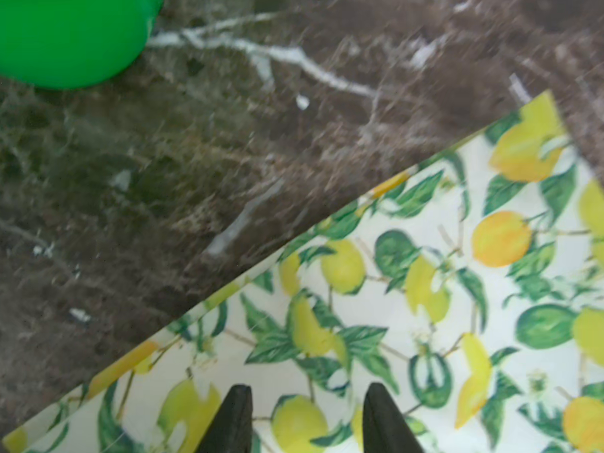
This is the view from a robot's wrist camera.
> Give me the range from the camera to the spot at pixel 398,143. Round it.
16 centimetres.
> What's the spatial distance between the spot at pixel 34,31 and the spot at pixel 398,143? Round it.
14 centimetres.
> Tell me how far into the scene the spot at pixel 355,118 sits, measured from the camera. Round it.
16 centimetres.
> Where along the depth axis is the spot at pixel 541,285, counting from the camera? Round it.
14 centimetres.
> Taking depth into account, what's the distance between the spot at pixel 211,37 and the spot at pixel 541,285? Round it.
18 centimetres.
